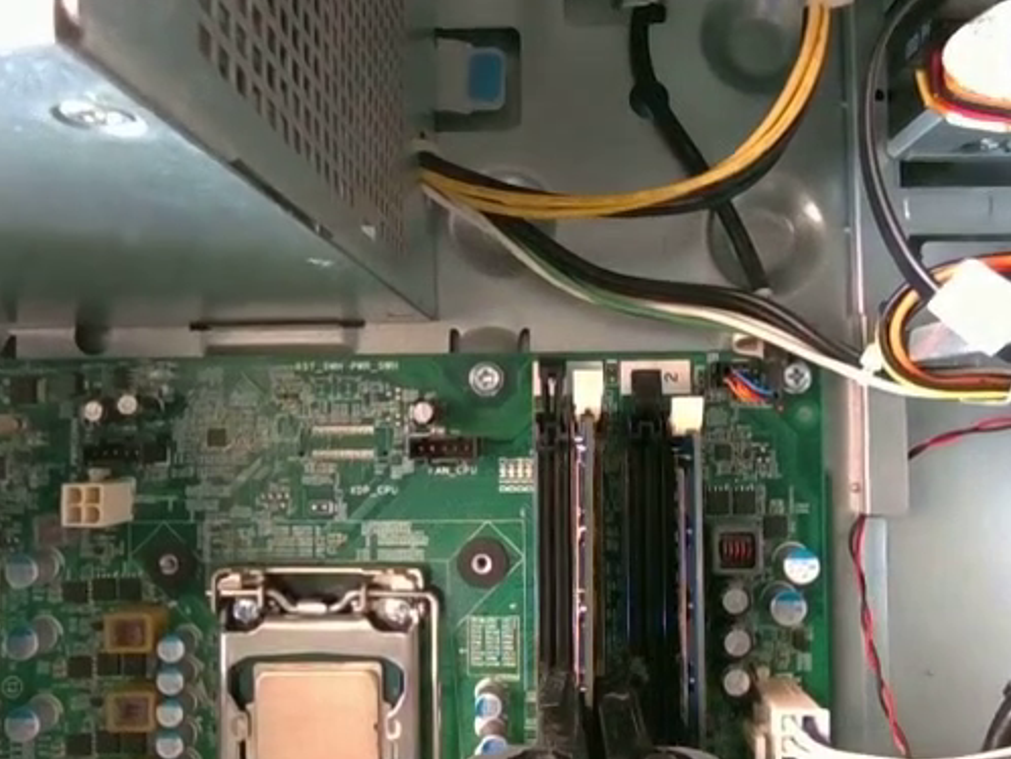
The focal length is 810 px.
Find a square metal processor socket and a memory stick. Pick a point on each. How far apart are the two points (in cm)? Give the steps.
Square metal processor socket: at (317, 705), depth ≈ 18.3 cm
Memory stick: at (581, 563), depth ≈ 16.8 cm
Offset across the image ≈ 6.9 cm
Depth offset = 18.3 - 16.8 = 1.5 cm
Straight-line distance = √(offset across the image² + depth offset²) = √(6.9² + 1.5²) = 7.1 cm
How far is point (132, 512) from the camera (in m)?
0.191
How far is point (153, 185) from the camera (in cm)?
8.2
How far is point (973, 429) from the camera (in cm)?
19.8
